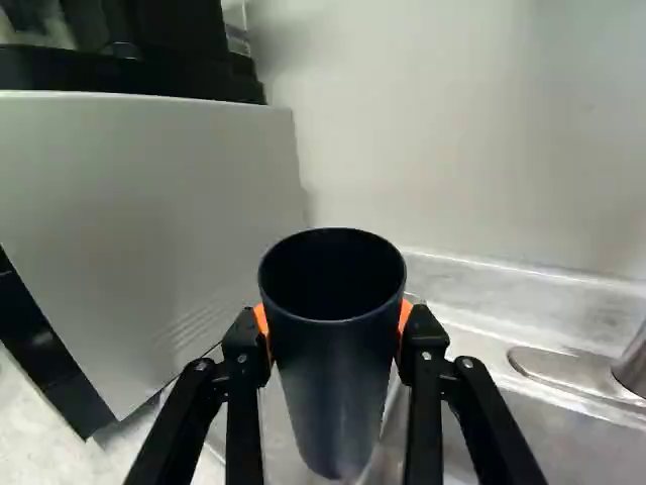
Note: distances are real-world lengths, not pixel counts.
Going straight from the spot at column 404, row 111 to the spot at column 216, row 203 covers 0.304 m.
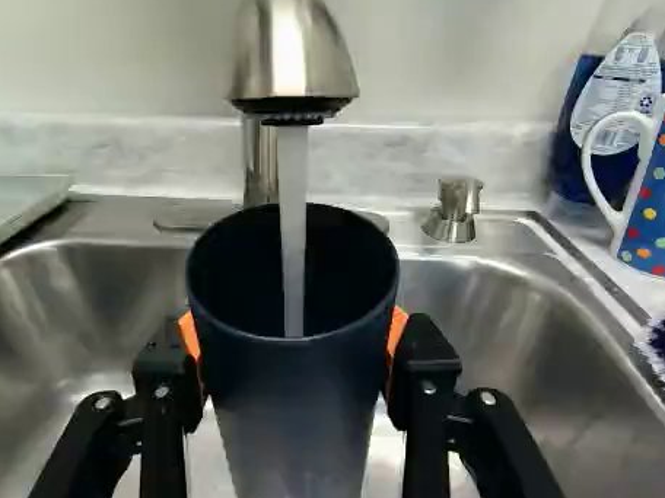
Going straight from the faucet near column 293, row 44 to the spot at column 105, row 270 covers 0.348 m.
